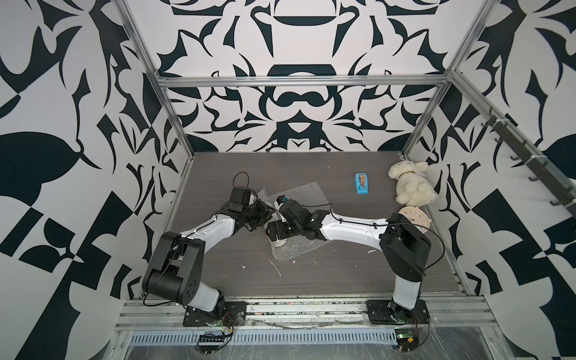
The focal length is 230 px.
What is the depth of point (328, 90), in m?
1.007
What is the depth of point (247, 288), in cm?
82.1
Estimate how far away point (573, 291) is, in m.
0.542
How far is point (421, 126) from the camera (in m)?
1.112
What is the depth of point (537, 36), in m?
0.614
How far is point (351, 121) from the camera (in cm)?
113.0
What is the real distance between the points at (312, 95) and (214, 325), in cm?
94.5
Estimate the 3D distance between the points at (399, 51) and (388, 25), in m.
0.112
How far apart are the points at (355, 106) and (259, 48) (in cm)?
49.8
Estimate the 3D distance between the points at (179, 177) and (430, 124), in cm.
127.6
